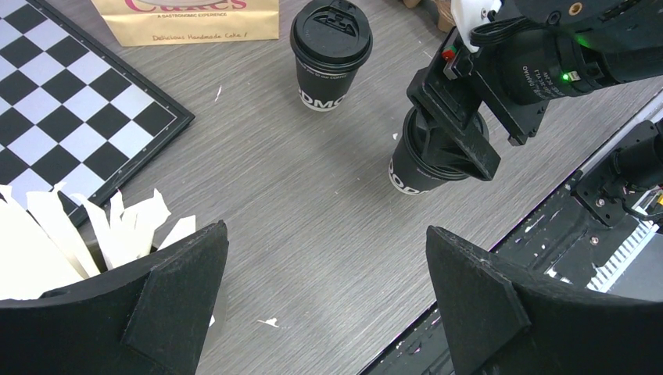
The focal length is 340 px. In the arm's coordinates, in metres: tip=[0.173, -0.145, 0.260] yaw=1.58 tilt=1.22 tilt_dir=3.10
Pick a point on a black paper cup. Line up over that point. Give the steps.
Black paper cup: at (330, 30)
Where the gripper would land: (299, 278)
Offset right in the picture ≈ 0.019 m
Offset up in the picture ≈ 0.242 m
Picture right, in the arm's axes = (cos(yaw), sin(yaw)) = (cos(1.58), sin(1.58)) = (-0.009, 1.000)
Picture up, in the arm's axes = (-sin(yaw), cos(yaw)) = (-1.000, -0.009)
Move = offset right * picture right + offset up * picture up = 0.019 * (-0.009, 1.000) + 0.242 * (-1.000, -0.009) = (-0.242, 0.017) m
Target = tip + move = (0.173, -0.145) + (-0.242, 0.017) = (-0.069, -0.128) m
Distance to move = sqrt((-0.242)^2 + 0.017^2) = 0.243 m
Lined up before the move (within 0.02 m)? 0.243 >= 0.02, so no
